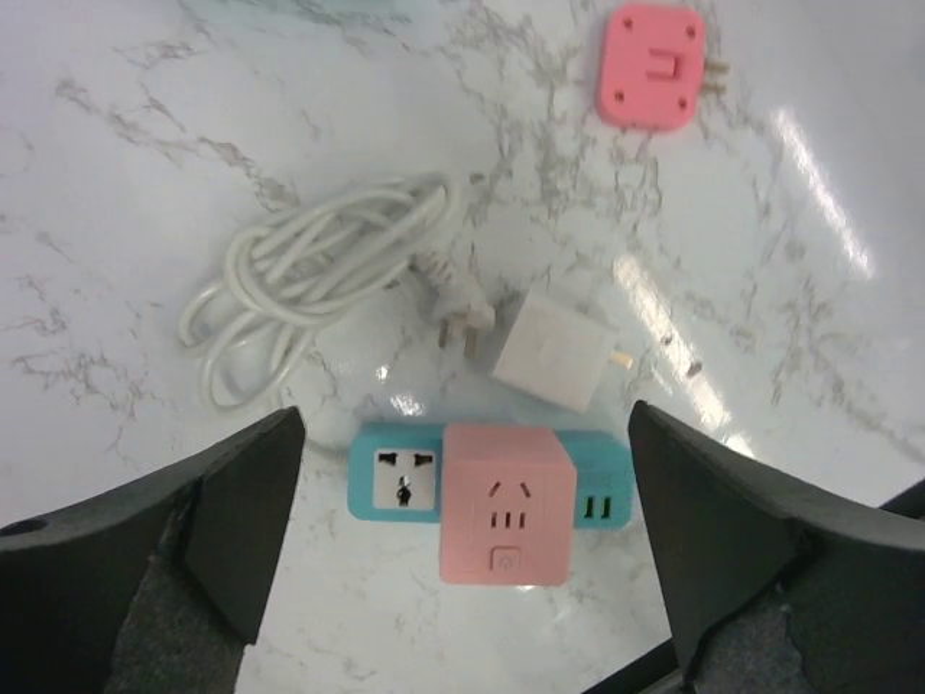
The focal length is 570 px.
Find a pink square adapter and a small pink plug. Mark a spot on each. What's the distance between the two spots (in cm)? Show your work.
Pink square adapter: at (509, 476), depth ≈ 24.9 cm
Small pink plug: at (654, 42), depth ≈ 31.1 cm
Gap across the image ≈ 24.1 cm
Depth gap = 31.1 − 24.9 = 6.2 cm
Total distance = √(gap across the image² + depth gap²) = √(24.1² + 6.2²) = 24.9 cm
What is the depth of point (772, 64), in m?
0.330
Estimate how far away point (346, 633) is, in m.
0.347
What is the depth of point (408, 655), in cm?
34.9
